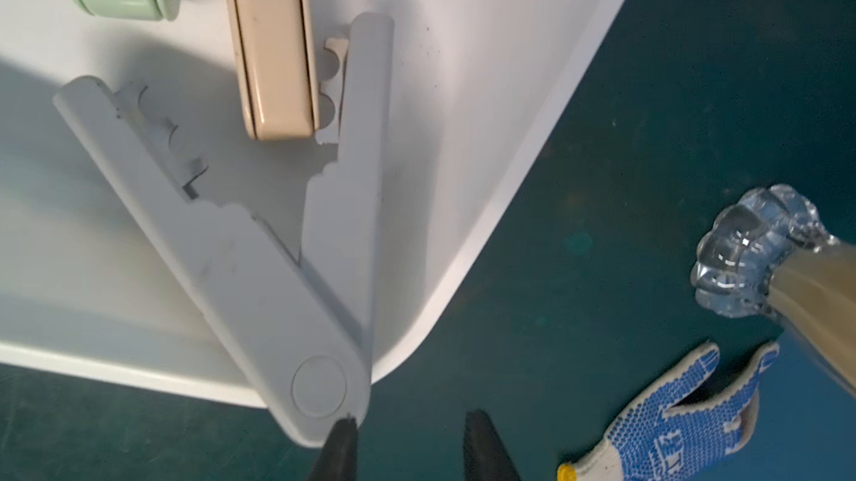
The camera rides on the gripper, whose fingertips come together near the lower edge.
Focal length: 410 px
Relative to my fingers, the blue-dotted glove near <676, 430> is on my right.
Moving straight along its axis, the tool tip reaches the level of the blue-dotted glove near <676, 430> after 17 centimetres.
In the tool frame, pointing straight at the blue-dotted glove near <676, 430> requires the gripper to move down.
